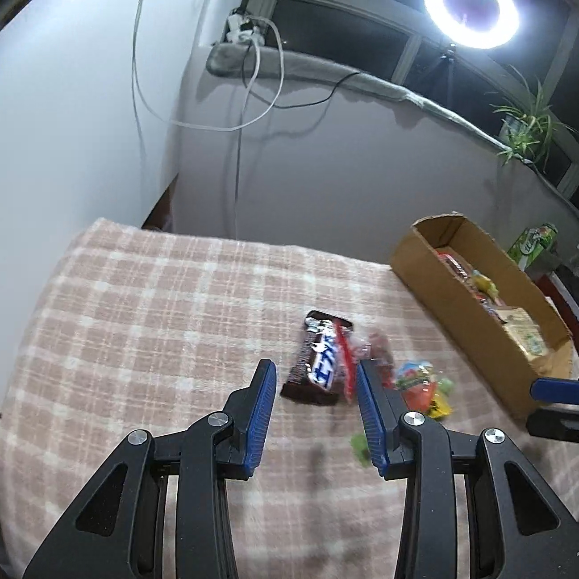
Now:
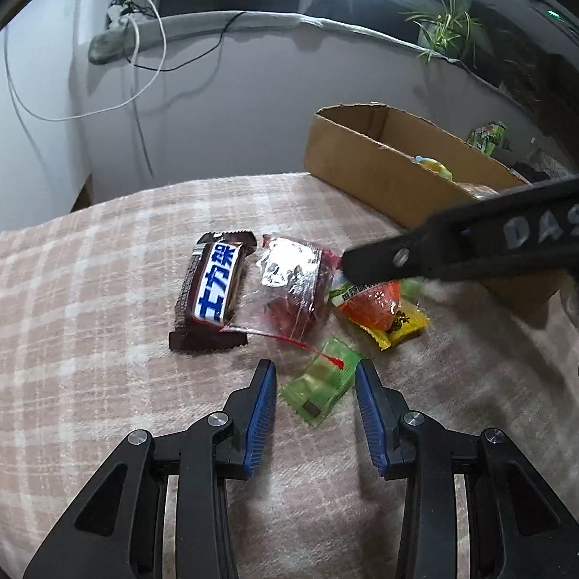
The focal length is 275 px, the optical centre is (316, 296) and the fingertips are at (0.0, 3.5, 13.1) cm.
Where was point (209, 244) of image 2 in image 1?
[321, 324]
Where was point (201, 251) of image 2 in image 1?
[316, 328]
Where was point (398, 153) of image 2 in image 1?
[465, 285]
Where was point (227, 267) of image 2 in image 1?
[335, 348]
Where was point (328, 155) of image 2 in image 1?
[412, 263]
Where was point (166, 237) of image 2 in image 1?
[281, 301]
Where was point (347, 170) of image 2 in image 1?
[423, 281]
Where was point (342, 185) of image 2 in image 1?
[414, 289]
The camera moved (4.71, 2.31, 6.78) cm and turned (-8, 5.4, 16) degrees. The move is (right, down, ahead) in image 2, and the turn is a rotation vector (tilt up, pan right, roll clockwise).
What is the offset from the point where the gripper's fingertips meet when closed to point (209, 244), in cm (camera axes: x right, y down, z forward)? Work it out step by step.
Match in image 1: (321, 324)
Lens distortion: too large to triangulate
Estimated depth ≈ 14.5 cm
Right of the camera ≈ -6.0 cm
Down from the camera ≈ -2.9 cm
Offset = (right, down, depth) - fingertips = (-6.0, -2.9, 14.5) - (0.0, 3.5, 13.1) = (-6.0, -6.4, 1.4) cm
Would closing now pinch that exact spot? no
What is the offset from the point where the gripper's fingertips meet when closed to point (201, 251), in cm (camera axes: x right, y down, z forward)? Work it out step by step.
Match in image 1: (316, 328)
Lens distortion: too large to triangulate
Estimated depth ≈ 14.4 cm
Right of the camera ≈ -6.4 cm
Down from the camera ≈ -2.5 cm
Offset = (right, down, depth) - fingertips = (-6.4, -2.5, 14.4) - (0.0, 3.5, 13.1) = (-6.4, -6.0, 1.3) cm
Would closing now pinch that exact spot? no
